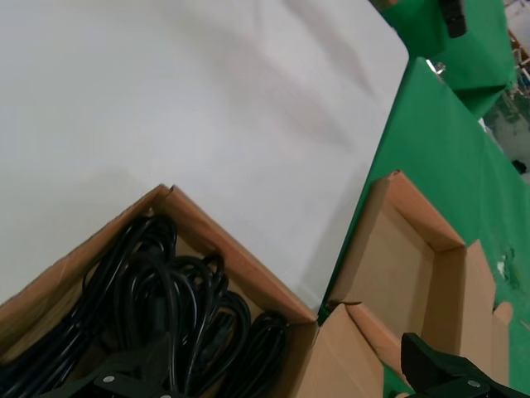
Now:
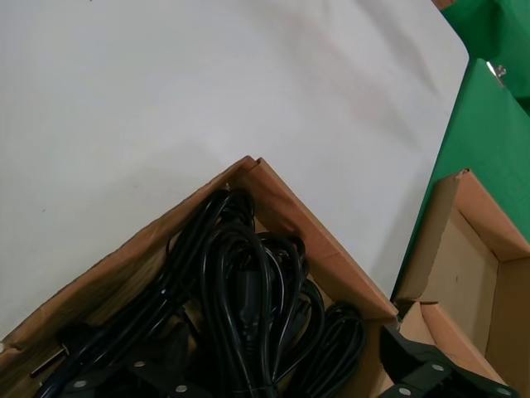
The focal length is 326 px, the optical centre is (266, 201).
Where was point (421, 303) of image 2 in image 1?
[347, 304]
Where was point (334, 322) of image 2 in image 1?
[259, 332]
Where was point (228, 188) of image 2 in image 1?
[150, 213]
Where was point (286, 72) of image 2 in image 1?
[214, 90]
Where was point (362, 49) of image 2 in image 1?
[295, 58]
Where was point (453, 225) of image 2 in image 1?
[389, 222]
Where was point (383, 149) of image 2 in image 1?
[316, 156]
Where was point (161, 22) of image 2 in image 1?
[76, 52]
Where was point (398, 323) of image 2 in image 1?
[318, 328]
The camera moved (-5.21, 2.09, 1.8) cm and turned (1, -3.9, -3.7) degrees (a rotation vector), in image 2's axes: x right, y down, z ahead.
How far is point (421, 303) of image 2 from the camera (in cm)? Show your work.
Same point in image 1: (347, 304)
Lens distortion: small
Corrected for the turn = (347, 304) rotated by (-1, 3.9, 3.7) degrees = (364, 318)
Shift in x = 364 - 421 = -57 px
Pixels from centre = 364 - 266 = 98 px
Depth = (focal length * move right - pixels from centre * move ahead) / shift = (326 * (-5.21) - 98 * 1.8) / (-57) = (-1698.46 - 176.4) / (-57) = -1874.86 / (-57) = 32.9 cm
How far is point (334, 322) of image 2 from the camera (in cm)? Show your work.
Same point in image 1: (259, 332)
Lens distortion: small
Corrected for the turn = (259, 332) rotated by (-1, 3.9, 3.7) degrees = (273, 339)
Shift in x = 273 - 334 = -61 px
Pixels from centre = 273 - 266 = 7 px
Depth = (focal length * move right - pixels from centre * move ahead) / shift = (326 * (-5.21) - 7 * 1.8) / (-61) = (-1698.46 - 12.6) / (-61) = -1711.06 / (-61) = 28.1 cm
